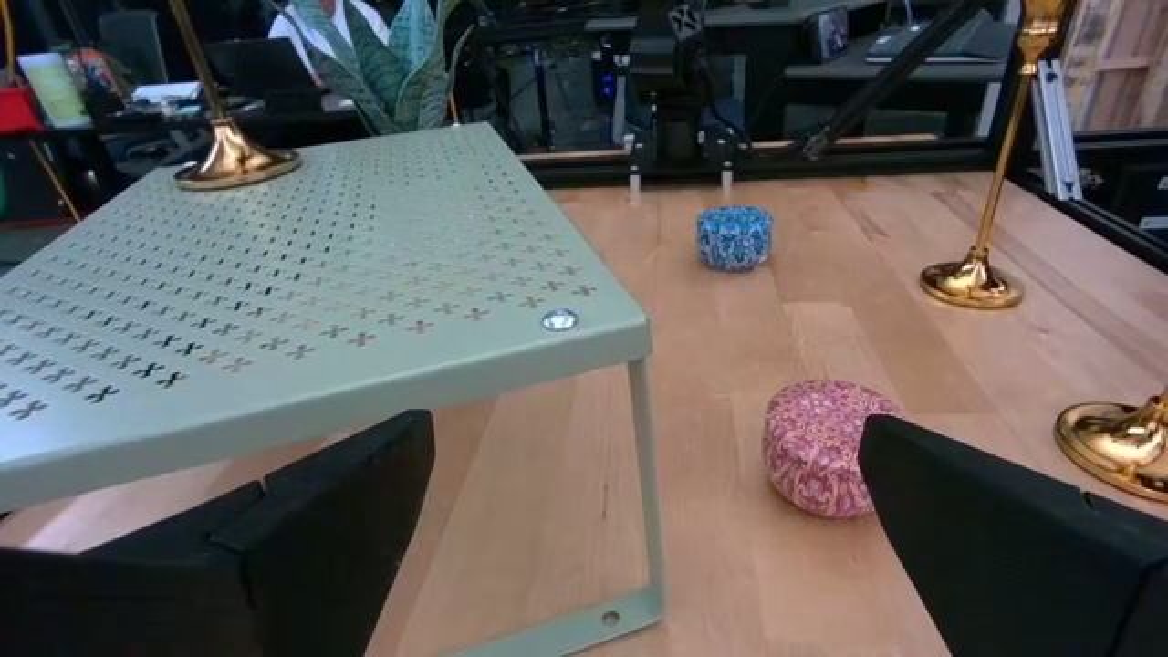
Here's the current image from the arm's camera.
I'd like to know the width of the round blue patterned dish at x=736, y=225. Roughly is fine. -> 6 centimetres
